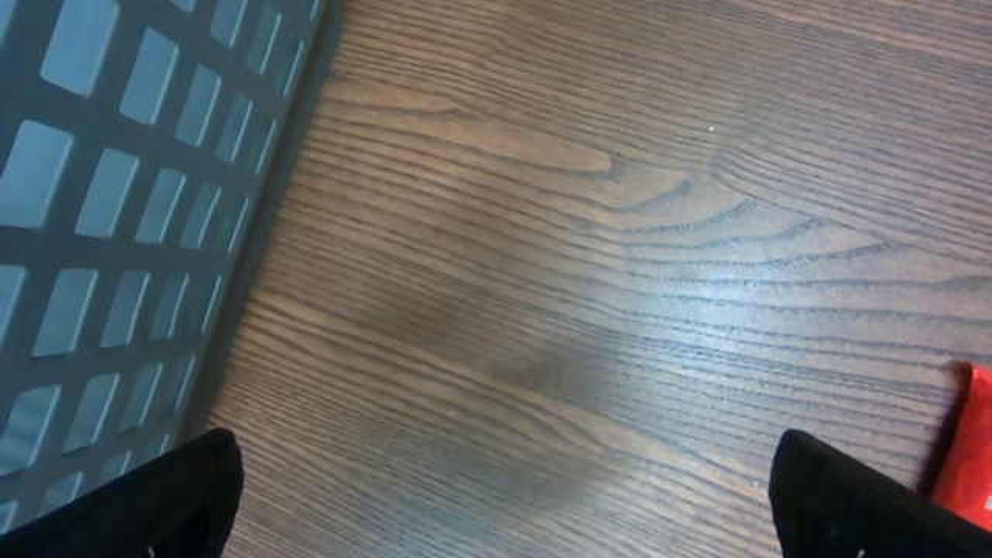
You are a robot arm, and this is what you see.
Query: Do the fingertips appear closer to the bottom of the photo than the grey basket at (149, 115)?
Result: Yes.
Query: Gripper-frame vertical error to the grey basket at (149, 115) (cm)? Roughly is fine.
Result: Up by 5 centimetres.
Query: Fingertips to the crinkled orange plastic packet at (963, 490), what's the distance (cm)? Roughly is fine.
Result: Around 24 centimetres.
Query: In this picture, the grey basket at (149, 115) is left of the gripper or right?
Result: Left.
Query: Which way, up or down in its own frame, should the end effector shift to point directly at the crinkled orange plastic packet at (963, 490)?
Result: Down.
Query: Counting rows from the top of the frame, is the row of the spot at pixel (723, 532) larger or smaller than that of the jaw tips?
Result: Larger.
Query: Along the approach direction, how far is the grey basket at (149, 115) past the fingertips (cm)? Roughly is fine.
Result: Around 9 centimetres.
